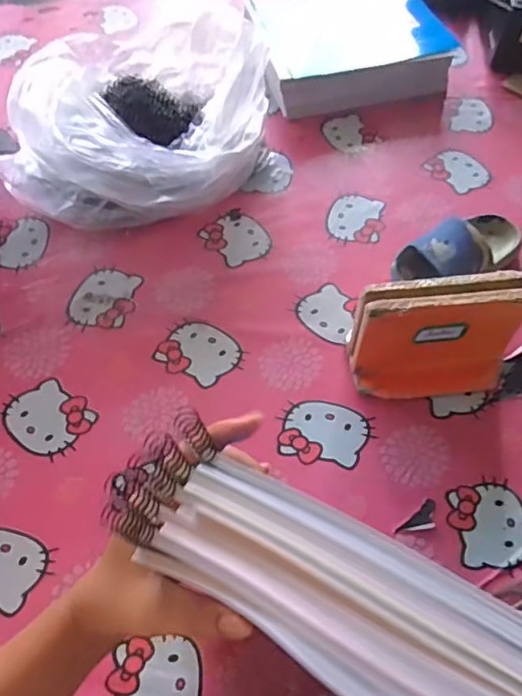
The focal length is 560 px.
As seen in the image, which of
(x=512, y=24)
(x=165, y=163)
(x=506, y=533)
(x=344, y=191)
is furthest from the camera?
(x=512, y=24)

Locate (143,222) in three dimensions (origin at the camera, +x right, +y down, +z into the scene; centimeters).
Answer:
(-13.8, -14.7, 69.0)

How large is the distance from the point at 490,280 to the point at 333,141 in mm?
376

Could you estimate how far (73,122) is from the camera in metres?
0.636

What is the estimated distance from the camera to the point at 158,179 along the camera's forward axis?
24.73 inches

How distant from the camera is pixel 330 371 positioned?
593 millimetres

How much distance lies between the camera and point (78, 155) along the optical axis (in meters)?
0.623

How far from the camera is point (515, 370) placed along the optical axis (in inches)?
23.25

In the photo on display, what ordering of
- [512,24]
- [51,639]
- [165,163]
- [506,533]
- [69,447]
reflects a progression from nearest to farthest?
[51,639] → [506,533] → [69,447] → [165,163] → [512,24]

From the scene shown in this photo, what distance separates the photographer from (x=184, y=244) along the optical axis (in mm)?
691

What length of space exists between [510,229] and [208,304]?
1.222ft

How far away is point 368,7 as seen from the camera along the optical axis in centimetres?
89.4

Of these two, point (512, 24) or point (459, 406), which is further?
point (512, 24)

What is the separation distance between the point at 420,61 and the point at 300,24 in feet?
0.590

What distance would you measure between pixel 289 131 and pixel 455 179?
237mm

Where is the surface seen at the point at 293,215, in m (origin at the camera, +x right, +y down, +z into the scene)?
(0.042, -0.165, 0.725)

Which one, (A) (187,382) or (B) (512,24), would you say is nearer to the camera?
(A) (187,382)

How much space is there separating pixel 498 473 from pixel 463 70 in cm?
66.5

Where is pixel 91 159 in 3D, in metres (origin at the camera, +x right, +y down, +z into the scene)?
(-0.179, -0.198, 0.625)

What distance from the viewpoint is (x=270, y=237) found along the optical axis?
0.701 meters

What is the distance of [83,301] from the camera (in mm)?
644

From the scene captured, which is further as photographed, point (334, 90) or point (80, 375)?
point (334, 90)

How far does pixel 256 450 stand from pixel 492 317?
10.15 inches
